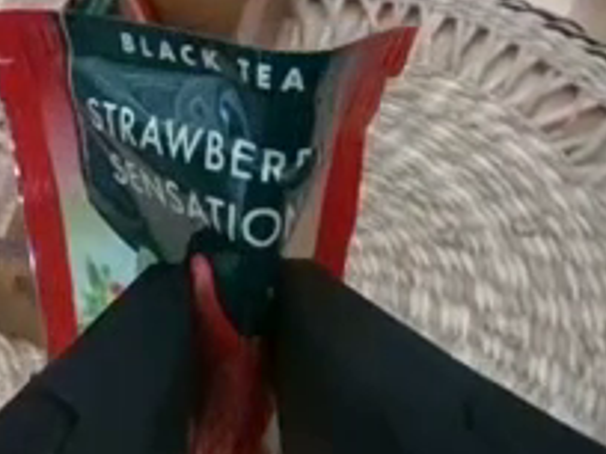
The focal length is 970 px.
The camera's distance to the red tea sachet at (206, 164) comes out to 4.0 in.
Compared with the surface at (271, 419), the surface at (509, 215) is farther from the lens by 11.8 in.
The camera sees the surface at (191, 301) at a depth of 3.8 in.
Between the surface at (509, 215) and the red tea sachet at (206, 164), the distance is 12.6 in.
